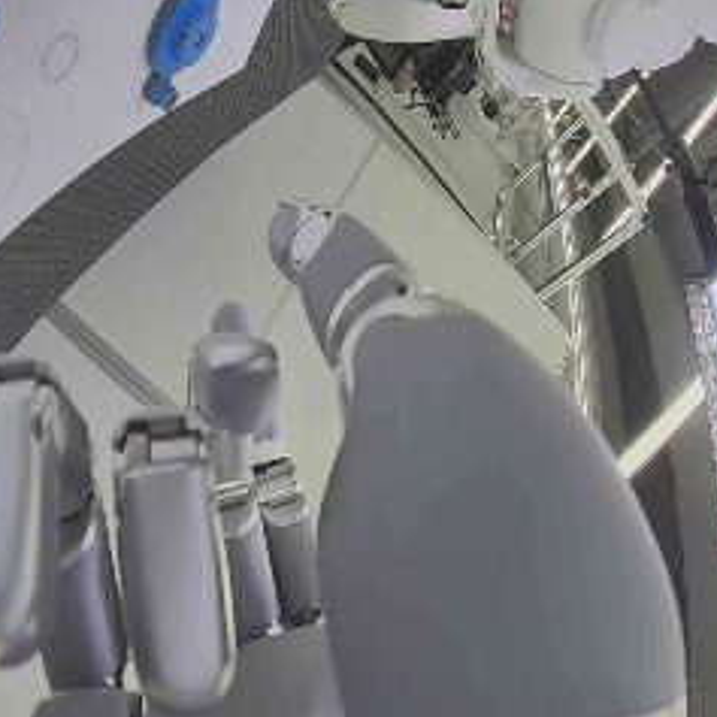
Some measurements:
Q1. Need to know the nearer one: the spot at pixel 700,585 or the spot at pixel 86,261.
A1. spot at pixel 86,261

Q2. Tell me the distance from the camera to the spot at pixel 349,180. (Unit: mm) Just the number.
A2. 1389

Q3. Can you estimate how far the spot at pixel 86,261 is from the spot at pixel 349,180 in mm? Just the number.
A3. 1150

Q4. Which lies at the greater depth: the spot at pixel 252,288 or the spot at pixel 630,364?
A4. spot at pixel 630,364

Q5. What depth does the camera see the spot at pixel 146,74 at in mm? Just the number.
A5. 246

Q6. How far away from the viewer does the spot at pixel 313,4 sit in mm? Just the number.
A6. 455

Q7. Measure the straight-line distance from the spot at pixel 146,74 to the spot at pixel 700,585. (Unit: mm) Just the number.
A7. 2691

